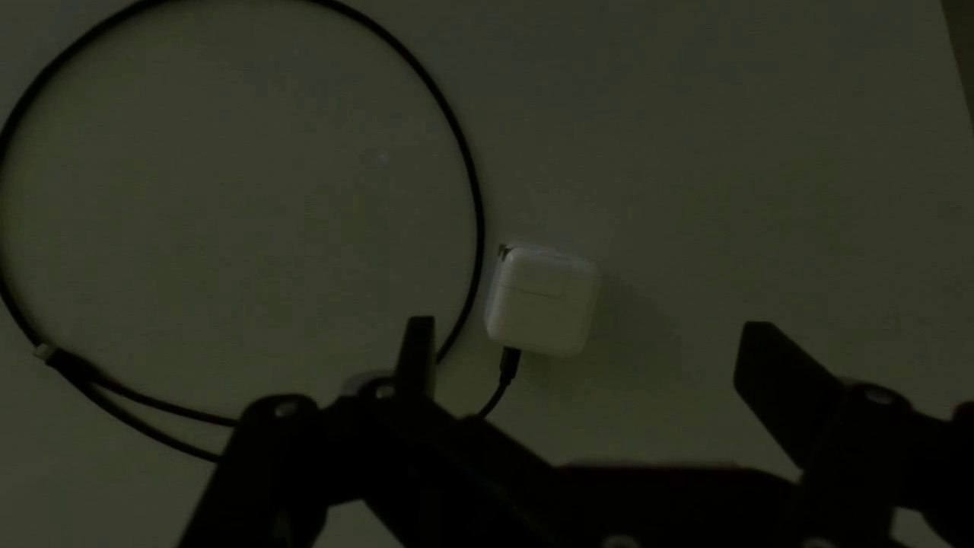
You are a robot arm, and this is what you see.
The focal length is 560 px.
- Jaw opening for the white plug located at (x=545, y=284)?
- 4.7 centimetres
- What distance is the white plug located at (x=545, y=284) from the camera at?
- 24.6 centimetres
